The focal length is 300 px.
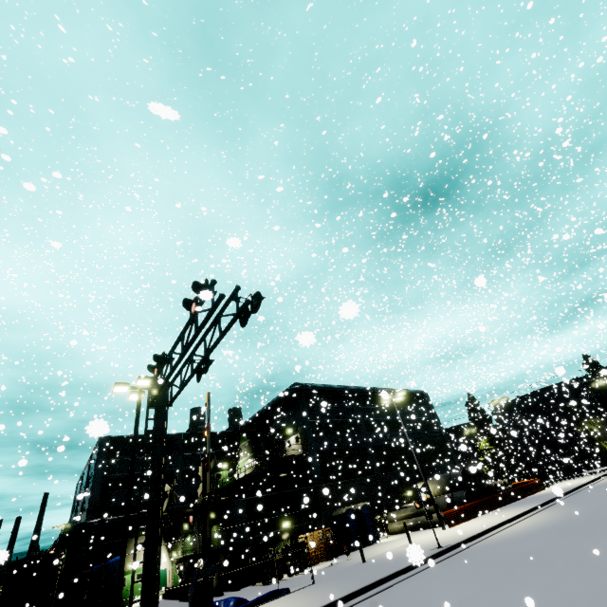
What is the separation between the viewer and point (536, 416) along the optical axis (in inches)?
1962

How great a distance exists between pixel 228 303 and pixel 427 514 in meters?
15.9

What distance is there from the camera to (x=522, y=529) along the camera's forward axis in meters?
16.4

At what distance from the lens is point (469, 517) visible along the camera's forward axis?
23422 mm

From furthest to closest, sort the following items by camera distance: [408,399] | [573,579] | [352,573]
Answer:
[408,399], [352,573], [573,579]

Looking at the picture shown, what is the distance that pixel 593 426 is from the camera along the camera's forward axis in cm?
4494

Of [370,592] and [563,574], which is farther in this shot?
[370,592]

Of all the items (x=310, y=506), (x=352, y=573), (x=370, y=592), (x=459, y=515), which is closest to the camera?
(x=370, y=592)

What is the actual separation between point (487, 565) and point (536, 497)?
2233 cm

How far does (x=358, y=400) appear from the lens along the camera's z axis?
37.7 metres

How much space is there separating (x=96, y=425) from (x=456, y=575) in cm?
1467

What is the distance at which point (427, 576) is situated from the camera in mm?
12148

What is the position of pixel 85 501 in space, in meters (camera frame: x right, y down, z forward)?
(-24.92, 22.64, 34.75)

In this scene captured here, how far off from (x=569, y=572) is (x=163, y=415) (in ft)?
47.1

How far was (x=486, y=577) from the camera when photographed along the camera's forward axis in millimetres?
10156

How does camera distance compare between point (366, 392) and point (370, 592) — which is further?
point (366, 392)

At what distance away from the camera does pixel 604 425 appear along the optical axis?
45.3 meters

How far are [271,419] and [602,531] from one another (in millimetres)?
29041

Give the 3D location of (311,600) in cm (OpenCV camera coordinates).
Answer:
(31, 1148, 1172)

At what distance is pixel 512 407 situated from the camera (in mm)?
53094

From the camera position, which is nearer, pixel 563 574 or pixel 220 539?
pixel 563 574

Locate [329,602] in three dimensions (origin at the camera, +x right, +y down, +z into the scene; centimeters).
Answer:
(93, 1063, 1078)

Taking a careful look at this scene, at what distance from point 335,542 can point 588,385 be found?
164ft
